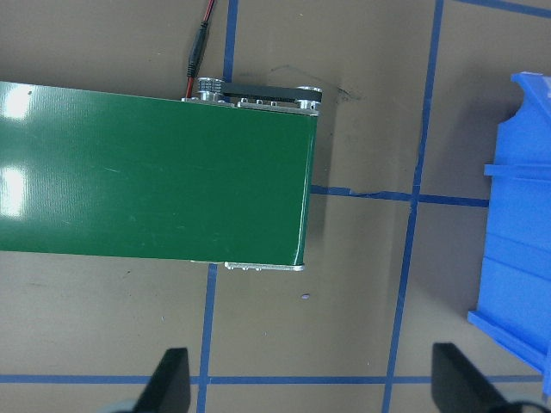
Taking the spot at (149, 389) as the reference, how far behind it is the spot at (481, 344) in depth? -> 413 millimeters
